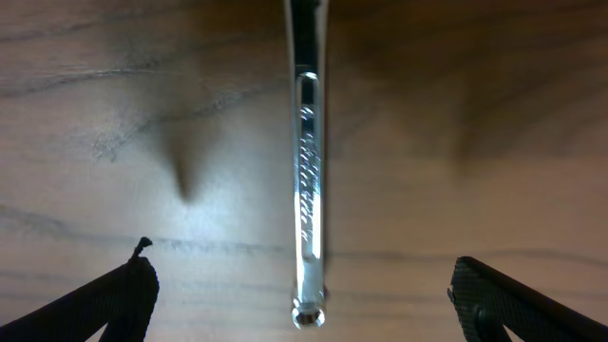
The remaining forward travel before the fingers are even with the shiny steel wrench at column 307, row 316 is 3 centimeters.
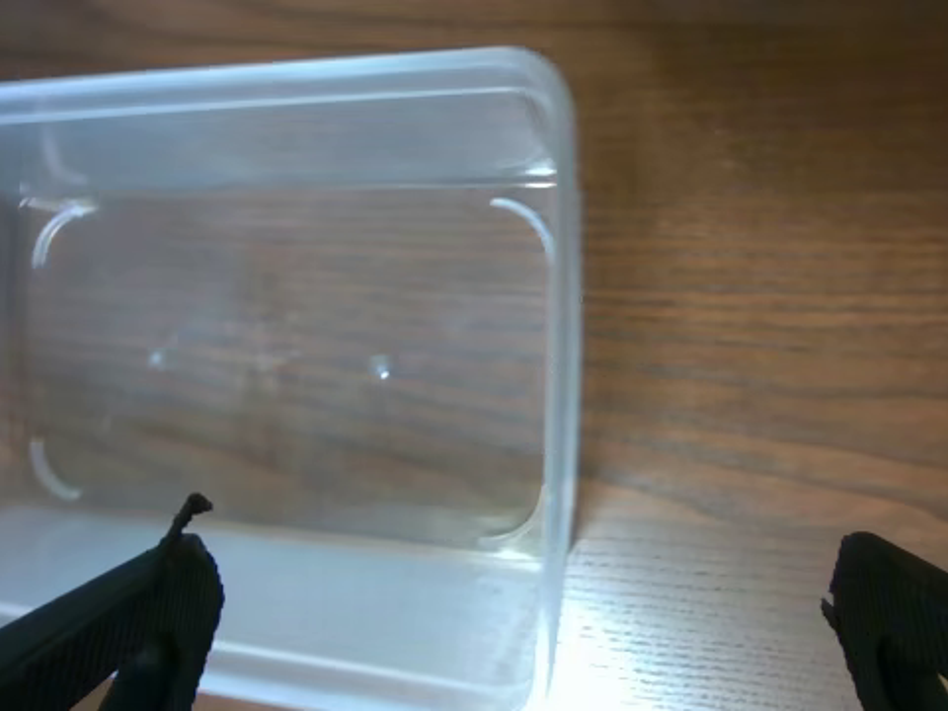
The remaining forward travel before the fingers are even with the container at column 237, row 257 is 22 centimeters.
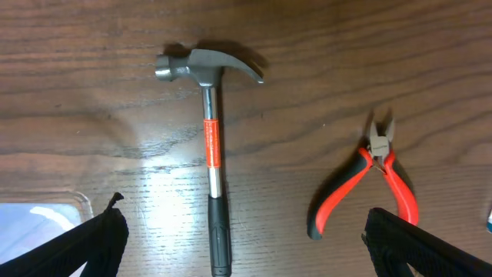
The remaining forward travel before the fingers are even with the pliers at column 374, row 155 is 8 centimeters.
